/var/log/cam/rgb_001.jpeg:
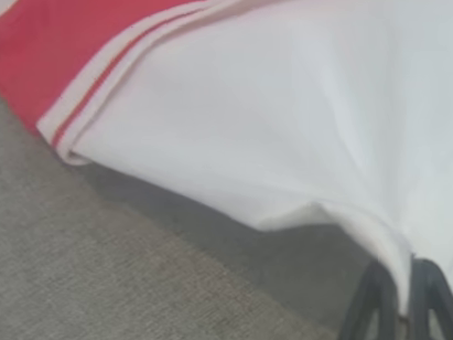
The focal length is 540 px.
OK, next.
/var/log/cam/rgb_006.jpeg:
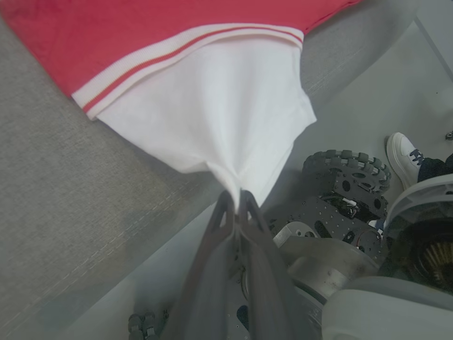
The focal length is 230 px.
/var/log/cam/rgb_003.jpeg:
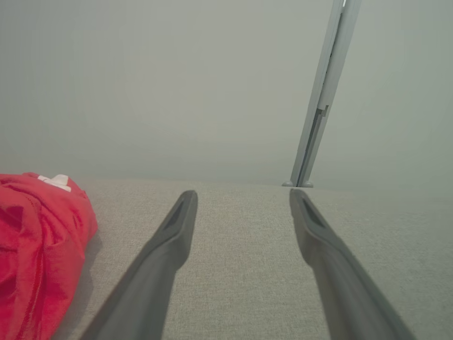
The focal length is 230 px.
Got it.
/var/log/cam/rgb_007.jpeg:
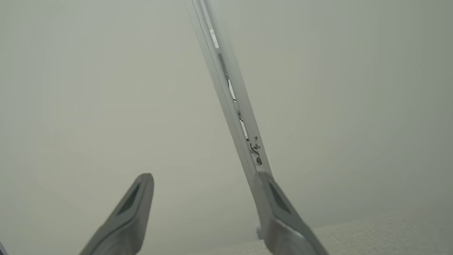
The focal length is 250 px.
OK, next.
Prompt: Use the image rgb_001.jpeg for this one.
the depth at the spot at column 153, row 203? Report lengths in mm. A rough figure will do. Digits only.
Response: 191

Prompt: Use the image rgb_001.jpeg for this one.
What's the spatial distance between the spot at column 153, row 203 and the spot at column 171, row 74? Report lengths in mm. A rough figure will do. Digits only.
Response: 42

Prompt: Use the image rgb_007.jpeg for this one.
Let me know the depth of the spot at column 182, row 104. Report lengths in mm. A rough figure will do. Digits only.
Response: 647

